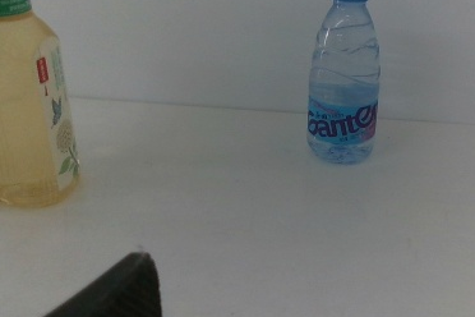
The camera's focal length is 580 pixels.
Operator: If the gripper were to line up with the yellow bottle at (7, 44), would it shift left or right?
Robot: Left
